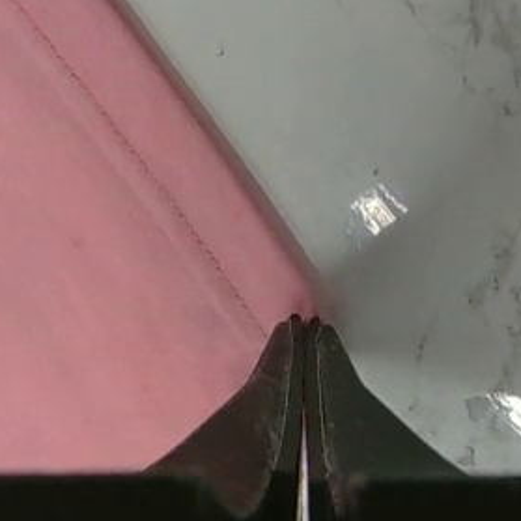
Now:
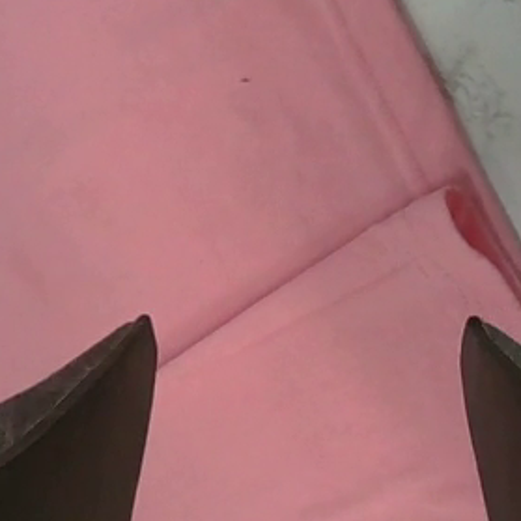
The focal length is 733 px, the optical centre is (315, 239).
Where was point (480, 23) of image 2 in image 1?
out of view
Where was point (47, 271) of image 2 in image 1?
out of view
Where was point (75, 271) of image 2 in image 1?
out of view
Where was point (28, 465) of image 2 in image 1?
on the gripper
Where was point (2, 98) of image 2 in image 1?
out of view
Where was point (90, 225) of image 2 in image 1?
out of view
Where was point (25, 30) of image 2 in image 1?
out of view
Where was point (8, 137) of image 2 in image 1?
out of view
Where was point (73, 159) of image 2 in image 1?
out of view
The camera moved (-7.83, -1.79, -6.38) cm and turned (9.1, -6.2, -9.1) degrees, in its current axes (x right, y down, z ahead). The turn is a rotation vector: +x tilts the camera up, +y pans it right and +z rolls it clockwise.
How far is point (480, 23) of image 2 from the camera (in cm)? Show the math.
In image 1: out of view, so can't triangulate
Depth by eye ≈ 22.0 cm
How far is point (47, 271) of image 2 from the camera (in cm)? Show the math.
In image 1: out of view, so can't triangulate
Depth by eye ≈ 33.0 cm
